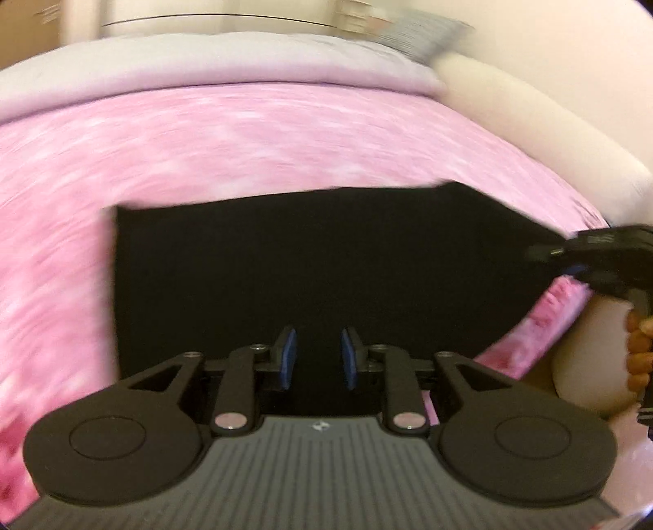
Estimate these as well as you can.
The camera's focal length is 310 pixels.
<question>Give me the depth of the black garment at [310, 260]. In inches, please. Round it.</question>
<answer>Roughly 11 in</answer>
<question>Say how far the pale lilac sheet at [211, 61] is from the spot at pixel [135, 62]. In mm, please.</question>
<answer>Roughly 210 mm</answer>
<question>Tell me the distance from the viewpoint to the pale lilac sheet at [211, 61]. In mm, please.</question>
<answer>Roughly 654 mm</answer>
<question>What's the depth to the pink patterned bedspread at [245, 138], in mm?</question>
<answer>Roughly 476 mm</answer>
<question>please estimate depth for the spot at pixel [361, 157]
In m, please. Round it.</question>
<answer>Roughly 0.50 m</answer>
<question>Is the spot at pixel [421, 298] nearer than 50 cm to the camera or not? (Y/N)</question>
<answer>Y</answer>
